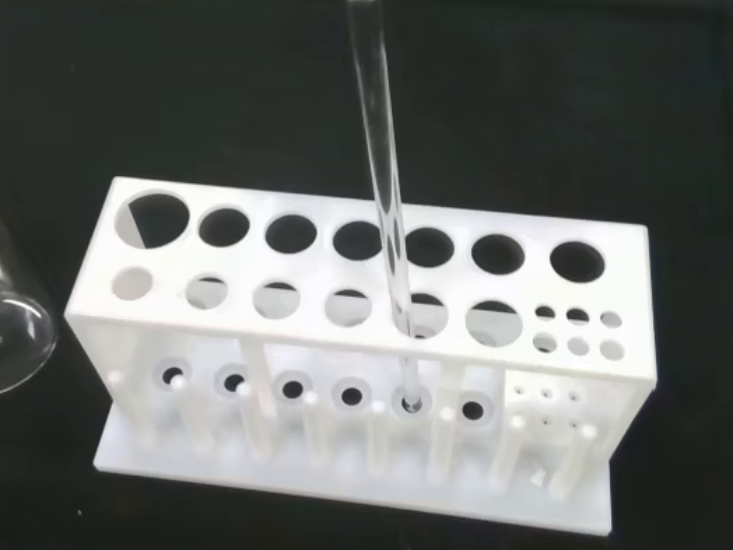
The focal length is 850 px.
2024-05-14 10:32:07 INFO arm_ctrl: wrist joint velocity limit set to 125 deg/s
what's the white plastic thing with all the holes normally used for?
It's normally used to hold test tubes upright.

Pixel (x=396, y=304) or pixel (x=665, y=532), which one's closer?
Pixel (x=396, y=304) sits closer.

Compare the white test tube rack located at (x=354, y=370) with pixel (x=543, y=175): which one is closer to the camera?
Looks like the white test tube rack located at (x=354, y=370).

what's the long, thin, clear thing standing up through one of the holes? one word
Tube

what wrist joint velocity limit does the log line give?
The wrist joint velocity limit is 125 deg/s.

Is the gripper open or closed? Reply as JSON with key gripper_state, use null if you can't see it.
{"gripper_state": null}

